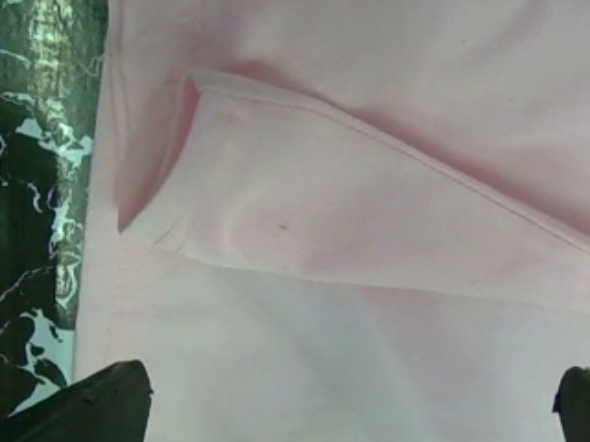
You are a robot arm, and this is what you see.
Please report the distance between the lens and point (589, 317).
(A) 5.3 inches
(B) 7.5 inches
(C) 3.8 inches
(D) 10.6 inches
D
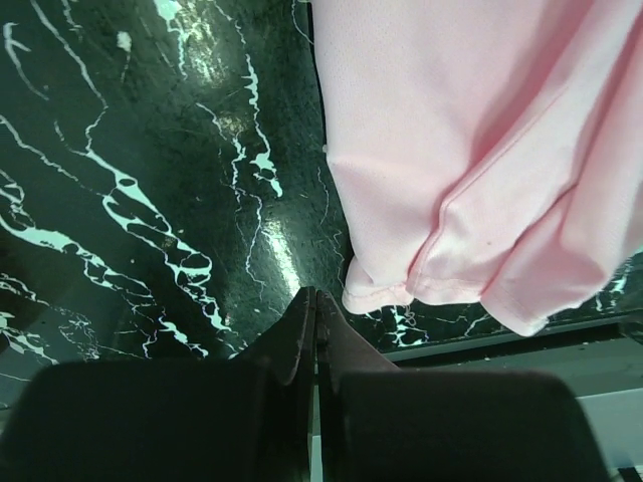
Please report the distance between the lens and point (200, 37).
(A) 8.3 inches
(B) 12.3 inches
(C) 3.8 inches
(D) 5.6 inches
D
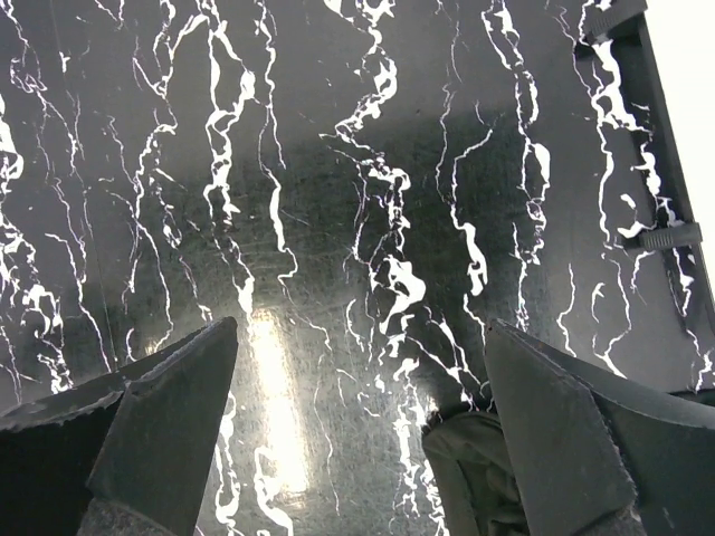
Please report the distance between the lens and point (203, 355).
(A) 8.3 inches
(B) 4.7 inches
B
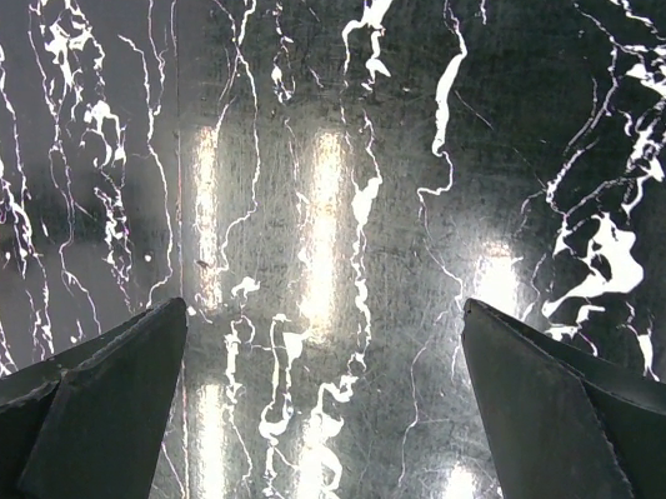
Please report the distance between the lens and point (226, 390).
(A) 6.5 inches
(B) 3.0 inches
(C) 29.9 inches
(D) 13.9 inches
D
